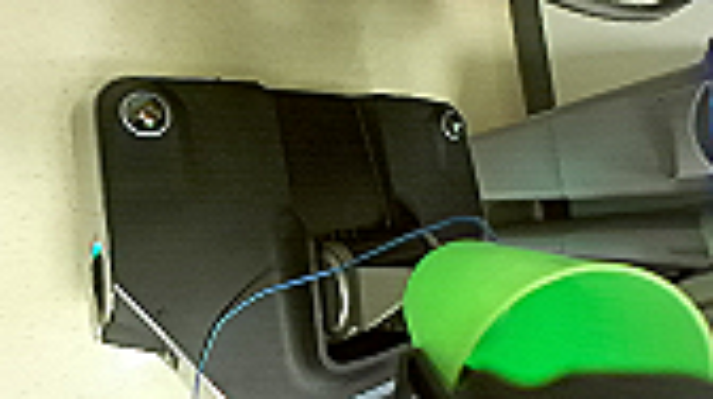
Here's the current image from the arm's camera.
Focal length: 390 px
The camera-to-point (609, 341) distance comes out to 157 mm.
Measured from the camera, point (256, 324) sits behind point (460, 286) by 324 mm.
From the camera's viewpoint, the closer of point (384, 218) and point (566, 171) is point (384, 218).
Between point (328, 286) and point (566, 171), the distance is 656 mm.
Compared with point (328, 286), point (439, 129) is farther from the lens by 267 mm.
